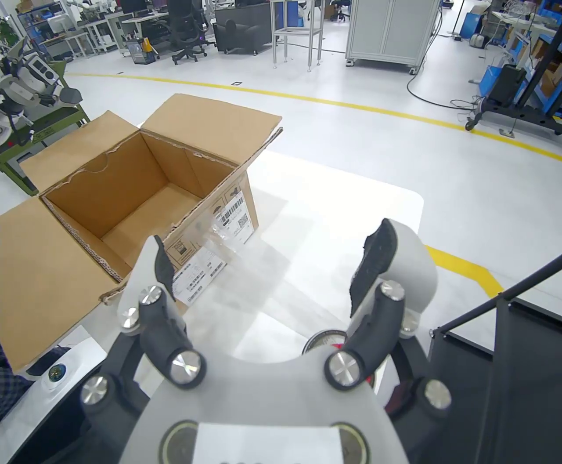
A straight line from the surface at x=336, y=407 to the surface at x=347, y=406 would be 0.003 metres long.
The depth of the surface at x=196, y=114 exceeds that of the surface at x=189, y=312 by 0.059 metres.
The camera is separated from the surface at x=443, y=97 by 2.155 metres.
